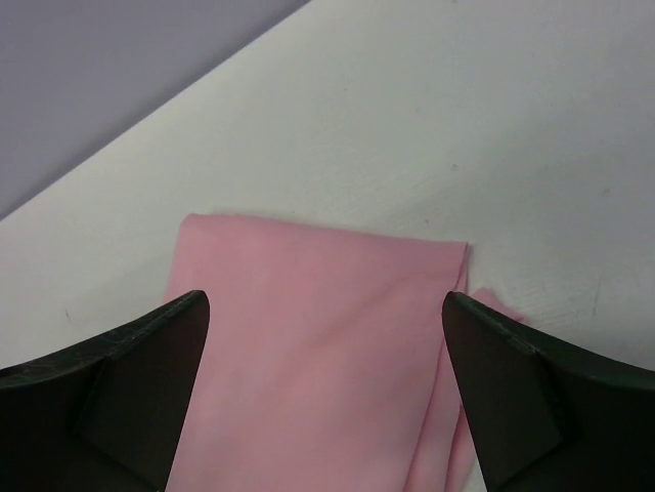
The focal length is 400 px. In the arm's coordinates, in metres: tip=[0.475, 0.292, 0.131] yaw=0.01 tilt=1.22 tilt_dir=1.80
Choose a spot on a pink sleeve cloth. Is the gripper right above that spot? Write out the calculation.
Pink sleeve cloth: at (325, 392)
Where the gripper would land: (419, 322)
Offset right in the picture ≈ -0.065 m
Offset up in the picture ≈ -0.042 m
Picture right, in the arm's axes = (cos(yaw), sin(yaw)) = (cos(0.01), sin(0.01)) = (1.000, 0.010)
Picture up, in the arm's axes = (-sin(yaw), cos(yaw)) = (-0.010, 1.000)
Move = offset right × picture right + offset up × picture up = -0.065 × (1.000, 0.010) + (-0.042) × (-0.010, 1.000) = (-0.065, -0.043) m
New position = tip + move = (0.475, 0.292) + (-0.065, -0.043) = (0.410, 0.249) m
Distance to move = √((-0.065)² + (-0.043)²) = 0.078 m
Lined up (within 0.02 m)? 0.078 ≥ 0.02, so no
